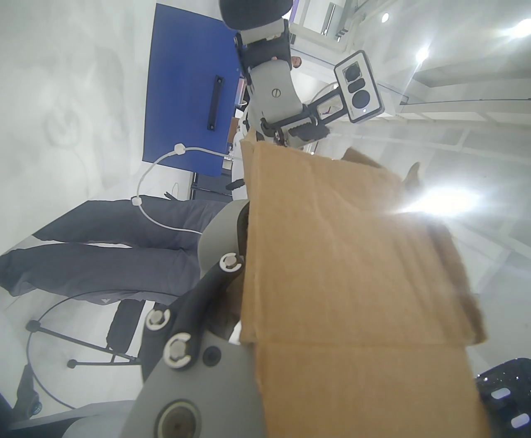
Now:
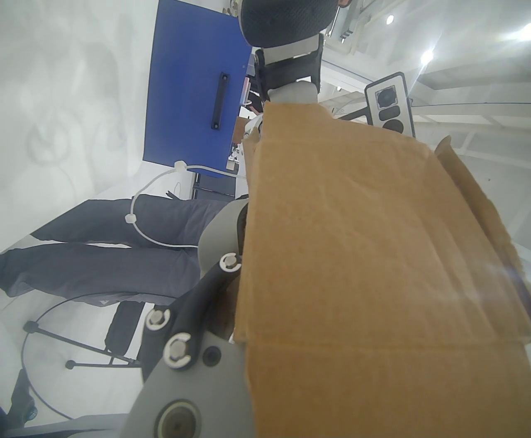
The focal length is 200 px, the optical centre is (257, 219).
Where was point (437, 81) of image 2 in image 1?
[432, 78]
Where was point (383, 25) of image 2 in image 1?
[378, 23]
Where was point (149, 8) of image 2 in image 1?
[146, 16]
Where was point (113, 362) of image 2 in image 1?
[115, 360]
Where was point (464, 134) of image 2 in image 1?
[460, 131]
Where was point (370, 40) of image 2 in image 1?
[365, 38]
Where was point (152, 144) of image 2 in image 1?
[151, 142]
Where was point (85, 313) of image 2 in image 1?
[87, 312]
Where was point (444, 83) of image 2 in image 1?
[440, 81]
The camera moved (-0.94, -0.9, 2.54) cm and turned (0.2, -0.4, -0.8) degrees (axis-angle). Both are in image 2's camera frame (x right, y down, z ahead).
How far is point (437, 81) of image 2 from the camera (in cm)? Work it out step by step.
Same point in image 1: (432, 78)
Lens distortion: too large to triangulate
Estimated depth ≈ 436.6 cm
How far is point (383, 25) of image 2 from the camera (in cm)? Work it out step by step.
Same point in image 1: (378, 23)
Lens distortion: too large to triangulate
Estimated depth ≈ 451.4 cm
